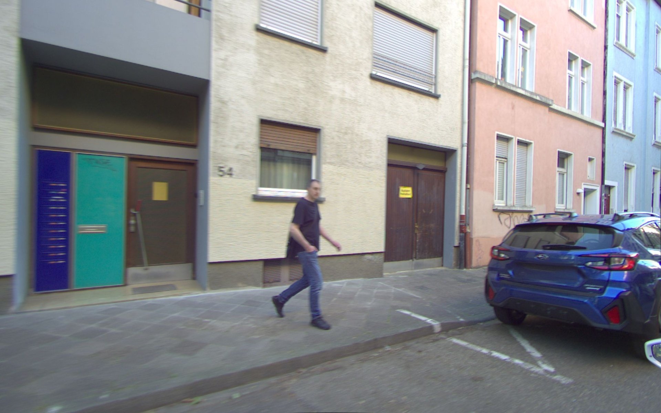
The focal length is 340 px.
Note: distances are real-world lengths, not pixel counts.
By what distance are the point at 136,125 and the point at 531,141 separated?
10.5 m

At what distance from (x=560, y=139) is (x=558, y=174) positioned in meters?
1.36

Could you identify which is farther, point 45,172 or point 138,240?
point 138,240

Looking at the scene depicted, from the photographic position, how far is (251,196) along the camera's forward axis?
573cm

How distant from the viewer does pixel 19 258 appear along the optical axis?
14.8ft

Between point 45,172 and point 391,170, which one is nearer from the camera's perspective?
point 45,172

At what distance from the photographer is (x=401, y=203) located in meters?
8.07

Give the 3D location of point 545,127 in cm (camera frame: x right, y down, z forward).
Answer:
(702, -259, 1118)

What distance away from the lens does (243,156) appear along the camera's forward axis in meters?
5.64

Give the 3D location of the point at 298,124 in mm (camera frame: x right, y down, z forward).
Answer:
(-648, -1508, 6299)

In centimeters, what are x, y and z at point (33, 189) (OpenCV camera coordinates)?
(-428, -27, 485)

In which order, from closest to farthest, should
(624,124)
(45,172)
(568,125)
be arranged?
(45,172)
(568,125)
(624,124)

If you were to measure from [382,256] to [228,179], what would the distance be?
3.95m

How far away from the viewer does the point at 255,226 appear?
576 centimetres

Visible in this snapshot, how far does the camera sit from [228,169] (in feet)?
18.1

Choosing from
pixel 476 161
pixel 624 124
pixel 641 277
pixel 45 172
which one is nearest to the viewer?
pixel 641 277

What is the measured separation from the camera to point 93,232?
5261 millimetres

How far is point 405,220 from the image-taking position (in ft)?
26.9

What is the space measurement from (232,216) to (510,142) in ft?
27.0

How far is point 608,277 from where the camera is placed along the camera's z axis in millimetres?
3497

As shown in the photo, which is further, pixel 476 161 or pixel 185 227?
pixel 476 161

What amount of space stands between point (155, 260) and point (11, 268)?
1897 mm

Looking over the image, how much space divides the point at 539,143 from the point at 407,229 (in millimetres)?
5845
